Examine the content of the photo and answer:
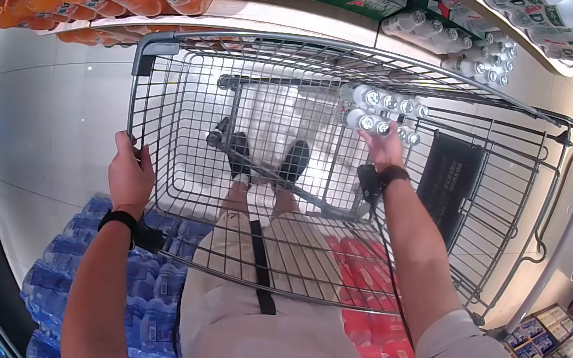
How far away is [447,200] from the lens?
51.5 centimetres

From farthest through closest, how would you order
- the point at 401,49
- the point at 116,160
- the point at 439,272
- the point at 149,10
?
the point at 401,49
the point at 149,10
the point at 116,160
the point at 439,272

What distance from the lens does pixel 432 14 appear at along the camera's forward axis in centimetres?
42.2

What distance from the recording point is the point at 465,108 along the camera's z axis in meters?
1.16

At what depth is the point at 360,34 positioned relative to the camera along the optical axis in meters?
0.57

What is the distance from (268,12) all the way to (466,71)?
0.51 m

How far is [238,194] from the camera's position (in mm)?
1171

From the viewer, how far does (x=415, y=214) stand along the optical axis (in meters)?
0.39

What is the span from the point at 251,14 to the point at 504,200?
69.4cm

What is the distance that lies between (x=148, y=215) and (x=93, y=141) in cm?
60.6

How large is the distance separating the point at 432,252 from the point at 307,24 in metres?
0.56

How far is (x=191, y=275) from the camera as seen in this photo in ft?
1.65

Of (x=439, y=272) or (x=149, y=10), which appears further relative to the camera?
(x=149, y=10)

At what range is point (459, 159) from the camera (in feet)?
1.61

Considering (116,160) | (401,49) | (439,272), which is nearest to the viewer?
(439,272)

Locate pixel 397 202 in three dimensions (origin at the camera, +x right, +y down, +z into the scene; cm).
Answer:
(18.7, 4.0, 41.5)

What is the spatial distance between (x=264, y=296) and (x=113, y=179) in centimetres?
30.7

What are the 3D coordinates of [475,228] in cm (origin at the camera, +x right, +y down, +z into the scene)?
(39.5, 10.5, 44.3)

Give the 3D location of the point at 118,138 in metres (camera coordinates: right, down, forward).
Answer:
(-0.261, -0.062, 0.342)

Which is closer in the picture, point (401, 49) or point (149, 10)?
point (149, 10)

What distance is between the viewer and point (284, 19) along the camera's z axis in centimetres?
54.7

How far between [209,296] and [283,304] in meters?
0.14
